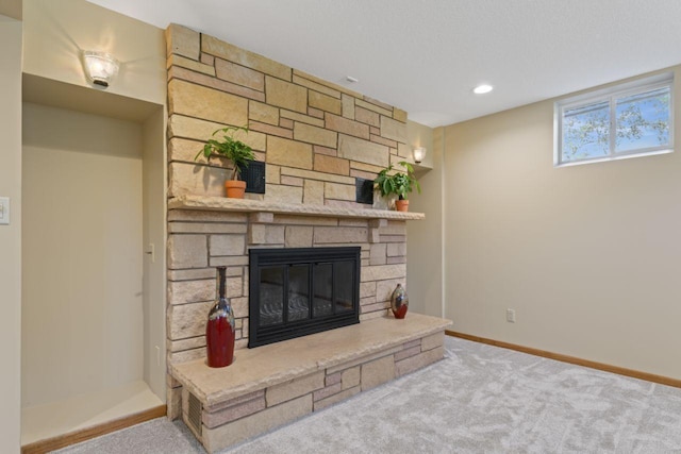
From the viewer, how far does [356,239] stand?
3.47 metres

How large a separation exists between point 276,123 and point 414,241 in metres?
2.66

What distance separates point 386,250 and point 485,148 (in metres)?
1.64

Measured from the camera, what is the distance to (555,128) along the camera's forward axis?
358cm

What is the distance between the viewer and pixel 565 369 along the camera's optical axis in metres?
3.23

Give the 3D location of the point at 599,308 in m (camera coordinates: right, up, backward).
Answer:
(2.33, -0.74, -3.27)

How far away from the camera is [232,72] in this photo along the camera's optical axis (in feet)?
8.59

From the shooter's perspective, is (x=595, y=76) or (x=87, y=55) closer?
(x=87, y=55)

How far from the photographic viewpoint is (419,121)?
4344mm

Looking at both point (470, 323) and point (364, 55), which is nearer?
point (364, 55)

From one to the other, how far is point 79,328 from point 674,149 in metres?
4.68

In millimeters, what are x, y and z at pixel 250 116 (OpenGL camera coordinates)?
(-672, 827, -2719)

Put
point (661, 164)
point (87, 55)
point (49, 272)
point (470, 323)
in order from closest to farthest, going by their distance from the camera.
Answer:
point (87, 55) → point (49, 272) → point (661, 164) → point (470, 323)

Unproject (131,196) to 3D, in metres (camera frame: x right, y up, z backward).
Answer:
(-1.57, 0.23, -2.73)

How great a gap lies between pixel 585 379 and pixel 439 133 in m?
2.97

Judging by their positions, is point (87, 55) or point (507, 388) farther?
point (507, 388)

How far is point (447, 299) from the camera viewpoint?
4.46 m

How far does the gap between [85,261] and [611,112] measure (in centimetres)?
450

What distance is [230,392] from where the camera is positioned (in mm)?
1973

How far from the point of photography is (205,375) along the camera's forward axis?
2.14 meters

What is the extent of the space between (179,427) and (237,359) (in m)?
0.50

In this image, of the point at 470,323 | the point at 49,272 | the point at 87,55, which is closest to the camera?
the point at 87,55

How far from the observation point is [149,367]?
2.63 metres
